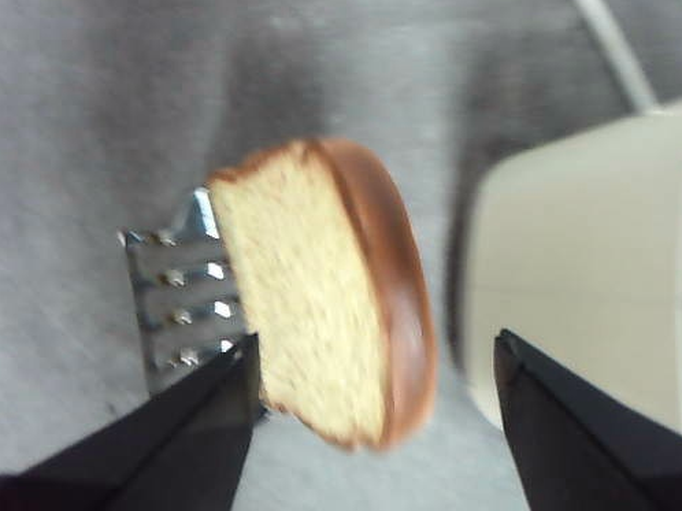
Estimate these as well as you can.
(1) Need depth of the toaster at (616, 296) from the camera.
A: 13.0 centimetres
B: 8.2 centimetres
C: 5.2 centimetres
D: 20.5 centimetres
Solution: D
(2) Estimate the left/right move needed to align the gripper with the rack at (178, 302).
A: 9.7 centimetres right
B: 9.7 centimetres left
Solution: B
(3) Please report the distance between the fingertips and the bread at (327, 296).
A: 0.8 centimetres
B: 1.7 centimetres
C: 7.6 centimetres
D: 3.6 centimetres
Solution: C
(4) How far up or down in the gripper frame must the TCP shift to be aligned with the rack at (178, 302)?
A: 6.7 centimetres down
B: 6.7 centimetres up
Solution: A
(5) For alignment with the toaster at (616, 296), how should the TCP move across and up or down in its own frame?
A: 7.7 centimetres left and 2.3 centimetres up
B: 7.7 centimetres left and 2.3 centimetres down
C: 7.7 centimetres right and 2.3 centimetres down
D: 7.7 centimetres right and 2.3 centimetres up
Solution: C
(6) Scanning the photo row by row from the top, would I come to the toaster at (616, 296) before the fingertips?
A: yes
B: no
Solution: A
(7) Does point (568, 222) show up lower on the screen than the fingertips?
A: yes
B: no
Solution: B
